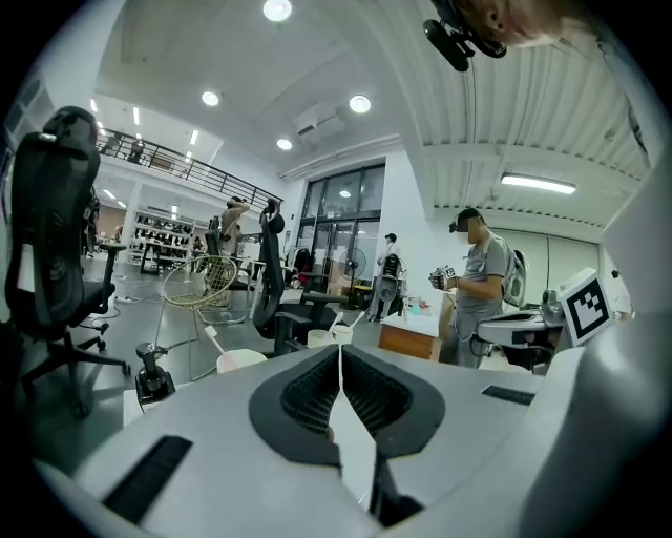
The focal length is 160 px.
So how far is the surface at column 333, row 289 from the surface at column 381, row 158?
That's roughly 412 centimeters.

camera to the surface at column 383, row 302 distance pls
Looks like 282 centimeters.

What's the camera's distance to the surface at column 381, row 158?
The camera is 415 centimeters from the surface at column 381, row 158.

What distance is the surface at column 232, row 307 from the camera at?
Its depth is about 202 centimeters.

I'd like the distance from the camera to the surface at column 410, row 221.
Looks like 347 centimeters.

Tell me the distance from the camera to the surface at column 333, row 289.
The depth is 390 centimeters.

